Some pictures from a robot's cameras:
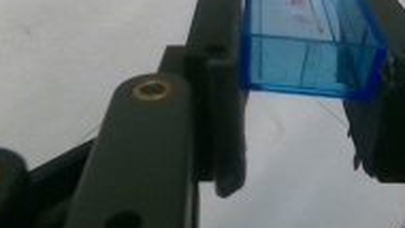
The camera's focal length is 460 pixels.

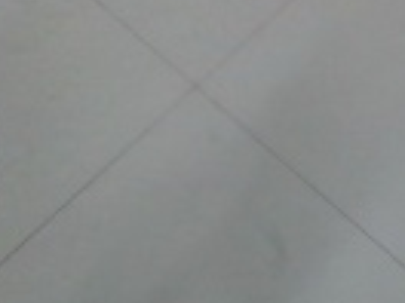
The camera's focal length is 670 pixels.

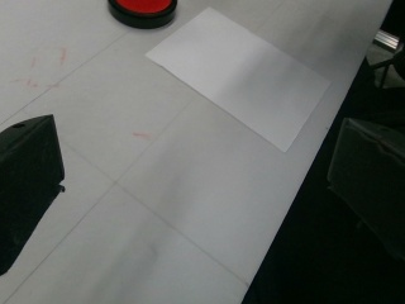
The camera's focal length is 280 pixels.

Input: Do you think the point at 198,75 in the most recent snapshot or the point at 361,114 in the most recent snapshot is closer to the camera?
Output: The point at 198,75 in the most recent snapshot
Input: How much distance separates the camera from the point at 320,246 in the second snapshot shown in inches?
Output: Around 6.8 in
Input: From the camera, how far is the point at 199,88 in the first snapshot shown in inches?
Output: Around 3.5 in
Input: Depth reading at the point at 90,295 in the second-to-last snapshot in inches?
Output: Around 6.6 in
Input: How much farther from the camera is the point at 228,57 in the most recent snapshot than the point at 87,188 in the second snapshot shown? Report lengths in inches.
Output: 3.4 in
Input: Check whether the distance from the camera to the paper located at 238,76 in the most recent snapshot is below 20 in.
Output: Yes
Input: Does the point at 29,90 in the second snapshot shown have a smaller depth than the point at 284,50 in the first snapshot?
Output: No
